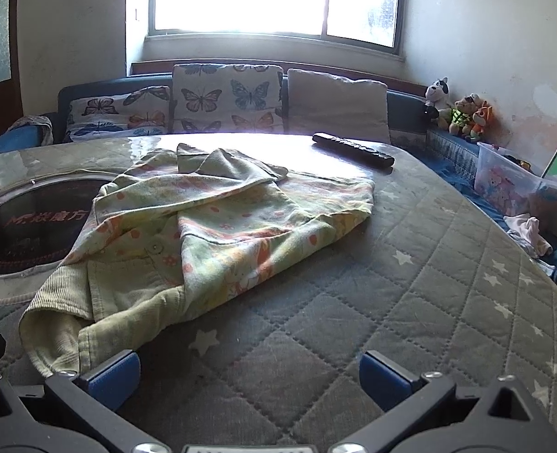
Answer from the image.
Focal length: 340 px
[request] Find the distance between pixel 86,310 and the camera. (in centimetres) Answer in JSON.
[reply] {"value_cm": 18.9}
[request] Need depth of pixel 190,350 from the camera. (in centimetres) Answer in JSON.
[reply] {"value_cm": 19.5}
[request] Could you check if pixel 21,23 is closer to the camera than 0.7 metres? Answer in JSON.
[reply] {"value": false}
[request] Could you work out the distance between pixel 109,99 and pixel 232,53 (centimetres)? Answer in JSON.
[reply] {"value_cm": 109.6}
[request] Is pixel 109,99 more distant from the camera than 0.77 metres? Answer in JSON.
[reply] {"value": true}
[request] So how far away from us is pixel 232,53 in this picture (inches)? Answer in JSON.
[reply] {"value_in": 92.9}
